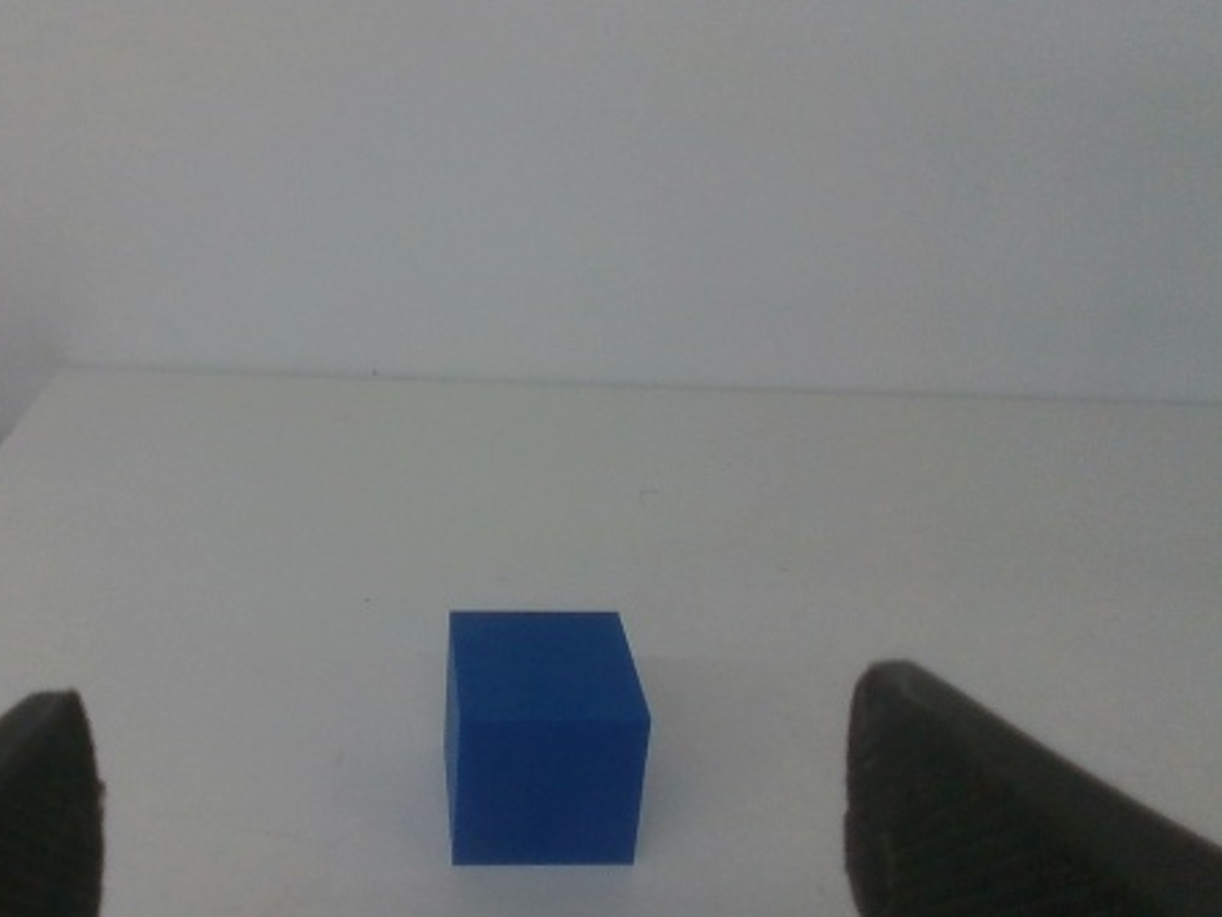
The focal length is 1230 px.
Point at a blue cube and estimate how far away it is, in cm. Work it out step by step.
Position in the image: (548, 711)
Edge pixels: (548, 613), (548, 863)
Apparent size = 863 - 613 = 250 px
Physical size: about 6.9 cm
Distance = focal length * physical size / apparent size = 1230 * 6.9 / 250 = 33.9 cm
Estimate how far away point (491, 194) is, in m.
0.60
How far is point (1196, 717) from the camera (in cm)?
41.1
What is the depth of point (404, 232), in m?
0.61
